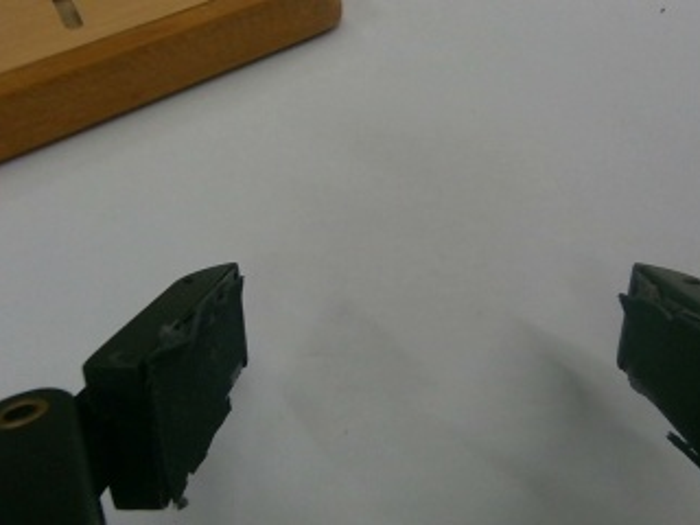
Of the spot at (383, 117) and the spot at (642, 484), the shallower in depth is the spot at (642, 484).
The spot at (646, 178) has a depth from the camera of 13.7 cm.
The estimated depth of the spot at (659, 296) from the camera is 7.7 cm.
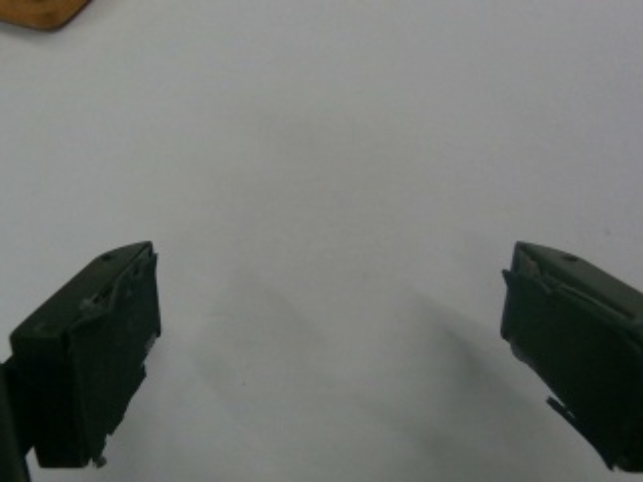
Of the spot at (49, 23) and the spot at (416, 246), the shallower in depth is the spot at (416, 246).
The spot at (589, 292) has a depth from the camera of 7.2 cm.
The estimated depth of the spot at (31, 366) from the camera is 5.8 cm.
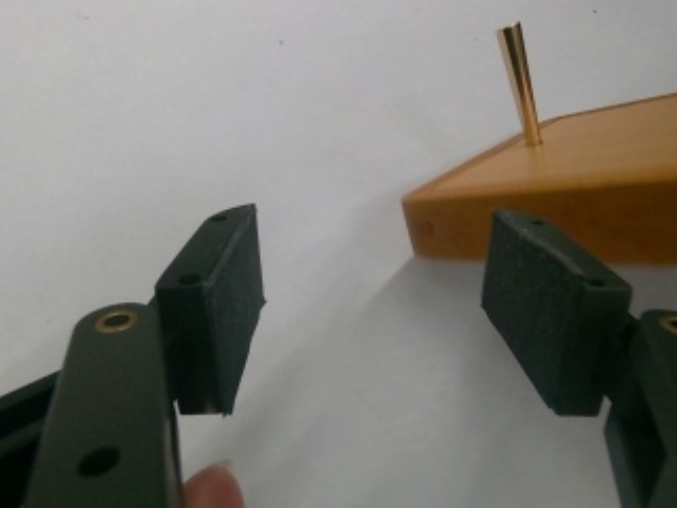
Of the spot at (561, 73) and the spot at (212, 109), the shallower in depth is the spot at (212, 109).
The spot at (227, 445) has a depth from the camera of 13.1 cm.
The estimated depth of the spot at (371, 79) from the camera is 23.4 cm.
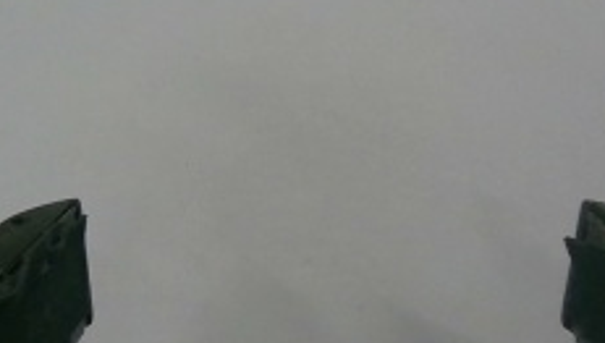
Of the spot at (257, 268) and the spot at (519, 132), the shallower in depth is the spot at (257, 268).
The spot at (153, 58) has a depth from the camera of 17.3 cm.
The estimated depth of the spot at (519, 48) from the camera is 18.2 cm.
